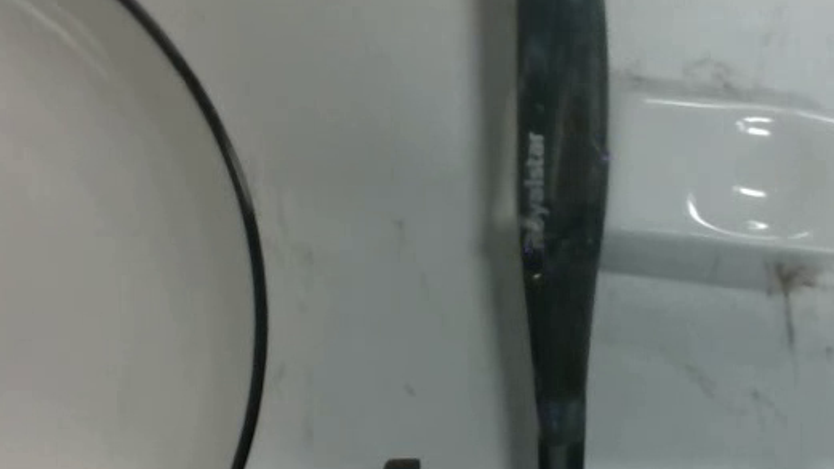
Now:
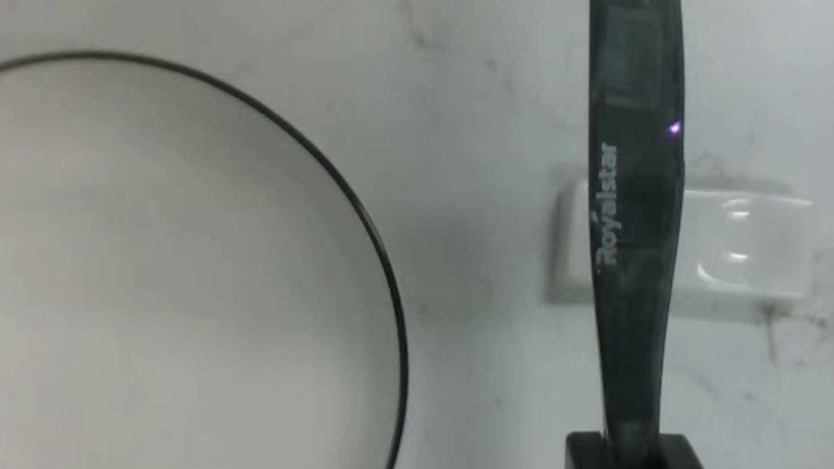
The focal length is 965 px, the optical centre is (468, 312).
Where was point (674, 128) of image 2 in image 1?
moved
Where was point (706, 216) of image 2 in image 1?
[707, 137]
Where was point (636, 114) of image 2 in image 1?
moved
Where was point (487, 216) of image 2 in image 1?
[402, 130]
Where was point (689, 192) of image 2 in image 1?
[684, 106]
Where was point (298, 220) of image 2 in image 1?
[130, 121]
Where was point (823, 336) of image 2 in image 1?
out of view
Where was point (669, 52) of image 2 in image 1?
moved
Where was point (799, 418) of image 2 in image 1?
[823, 426]
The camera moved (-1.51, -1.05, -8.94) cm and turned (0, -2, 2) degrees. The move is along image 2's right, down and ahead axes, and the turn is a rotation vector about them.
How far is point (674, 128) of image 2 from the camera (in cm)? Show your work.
Same point in image 1: it moved, so can't triangulate
Depth ≈ 16.8 cm
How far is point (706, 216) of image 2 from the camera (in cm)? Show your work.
Same point in image 1: (707, 137)
Lens distortion: small
Without the rotation = (707, 137) rotated by (0, 2, -2) degrees = (737, 126)
Parallax in y = 126 − 216 = -90 px
Pixels from centre = 126 − 312 = -186 px
Depth = (focal length × move down − pixels from centre × move ahead) ÷ parallax = (965 × (-1.05) − (-186) × (-8.94)) ÷ (-90) = (-1013.25 − 1662.84) ÷ (-90) = -2676.09 ÷ (-90) = 29.7 cm
